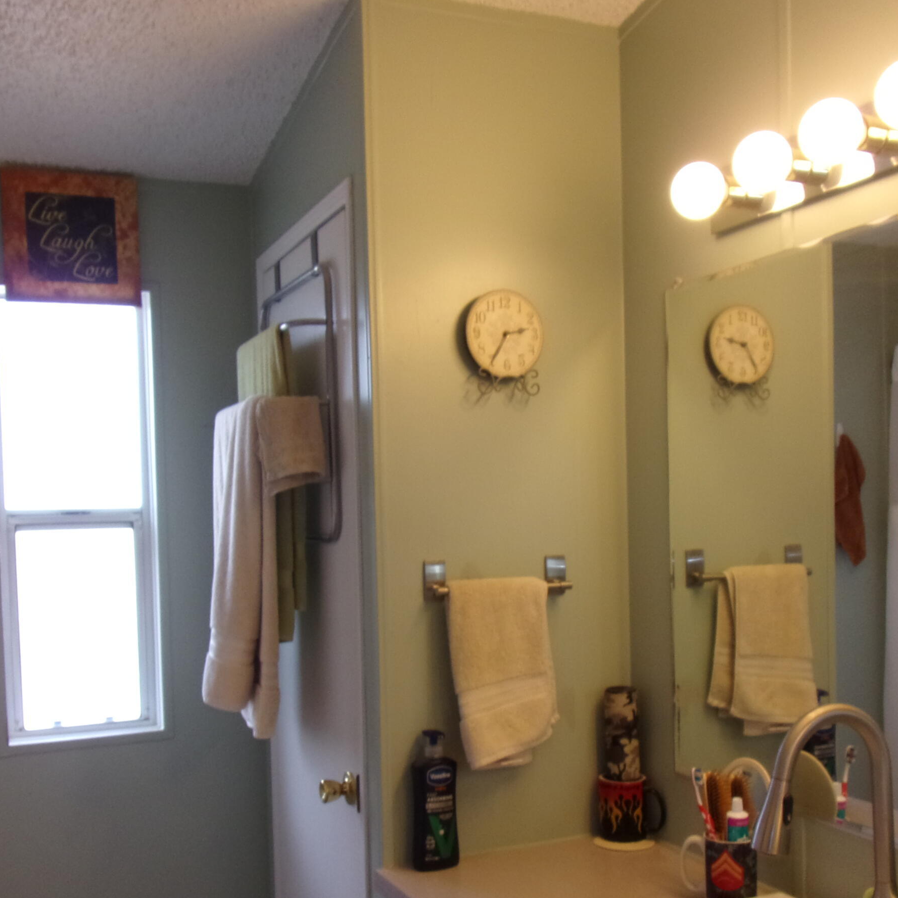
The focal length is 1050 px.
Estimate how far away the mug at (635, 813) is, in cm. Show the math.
Edges: (632, 780), (632, 850)
Real size: about 13.4 cm
Apparent size = 850 - 780 = 70 px
Depth = focal length * real size / apparent size = 1050 * 13.4 / 70 = 201.0 cm
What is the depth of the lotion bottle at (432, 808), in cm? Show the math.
Edges: (434, 729), (435, 870)
Real size: about 23.9 cm
Apparent size = sqrt((435 - 434)^2 + (870 - 729)^2) = 141 px
Depth = focal length * real size / apparent size = 1050 * 23.9 / 141 = 178.0 cm
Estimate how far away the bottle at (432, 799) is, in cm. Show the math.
Edges: (434, 729), (436, 870)
Real size: about 23.8 cm
Apparent size = sqrt((436 - 434)^2 + (870 - 729)^2) = 141 px
Depth = focal length * real size / apparent size = 1050 * 23.8 / 141 = 177.2 cm
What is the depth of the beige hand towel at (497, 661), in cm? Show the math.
Edges: (493, 578), (510, 766)
Real size: about 32.8 cm
Apparent size = sqrt((510 - 493)^2 + (766 - 578)^2) = 189 px
Depth = focal length * real size / apparent size = 1050 * 32.8 / 189 = 182.2 cm
